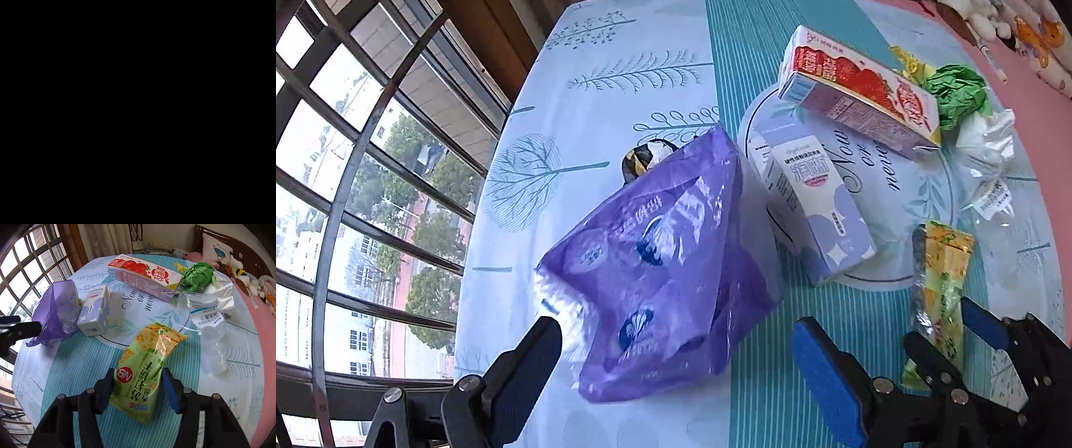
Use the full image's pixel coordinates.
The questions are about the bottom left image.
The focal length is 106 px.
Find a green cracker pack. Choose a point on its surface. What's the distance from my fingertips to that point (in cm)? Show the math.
Where the fingertips would meet: pixel (139, 371), depth ≈ 12.9 cm
Green cracker pack: pixel (146, 370), depth ≈ 10.8 cm
Ahead = object depth − fingertip depth = 10.8 − 12.9 = -2.1 cm
Right of the fingertips ≈ 0.8 cm
Down from the fingertips ≈ -0.7 cm
Straight-line distance = √(ahead² + right² + down²) = √((-2.1)² + 0.8² + (-0.7)²) = 2.4 cm
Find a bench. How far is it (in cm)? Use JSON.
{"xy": [69, 370], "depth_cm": 13.3}
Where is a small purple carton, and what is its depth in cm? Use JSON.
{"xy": [95, 312], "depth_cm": 13.4}
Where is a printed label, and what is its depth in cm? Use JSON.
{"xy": [207, 313], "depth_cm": 12.6}
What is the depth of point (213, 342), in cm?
12.0
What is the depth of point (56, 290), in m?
0.12
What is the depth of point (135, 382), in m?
0.10
